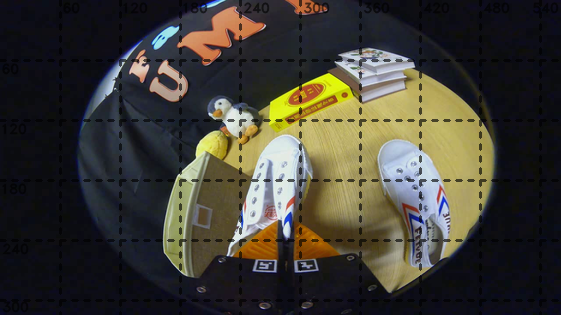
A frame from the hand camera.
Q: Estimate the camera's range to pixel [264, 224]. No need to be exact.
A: 14 cm.
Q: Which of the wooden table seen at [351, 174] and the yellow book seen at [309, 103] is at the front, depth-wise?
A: The wooden table.
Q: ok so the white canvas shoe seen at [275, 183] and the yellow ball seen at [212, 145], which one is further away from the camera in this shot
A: The yellow ball.
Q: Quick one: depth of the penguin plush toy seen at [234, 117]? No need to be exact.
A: 46 cm.
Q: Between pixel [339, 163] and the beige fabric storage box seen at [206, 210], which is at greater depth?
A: Pixel [339, 163].
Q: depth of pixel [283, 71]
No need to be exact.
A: 52 cm.
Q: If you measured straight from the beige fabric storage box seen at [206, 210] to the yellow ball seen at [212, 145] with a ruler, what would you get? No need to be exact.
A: 40 cm.
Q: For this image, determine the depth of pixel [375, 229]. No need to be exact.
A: 15 cm.
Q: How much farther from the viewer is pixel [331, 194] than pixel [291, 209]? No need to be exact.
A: 11 cm.
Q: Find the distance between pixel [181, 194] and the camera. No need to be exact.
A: 30 cm.
